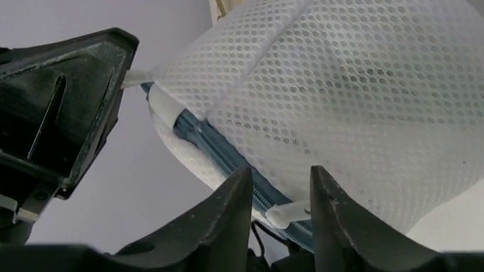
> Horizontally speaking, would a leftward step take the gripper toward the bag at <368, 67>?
No.
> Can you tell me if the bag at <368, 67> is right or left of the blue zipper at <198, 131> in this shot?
right
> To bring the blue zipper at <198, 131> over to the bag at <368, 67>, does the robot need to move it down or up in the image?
up
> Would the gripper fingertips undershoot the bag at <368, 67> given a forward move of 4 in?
No.
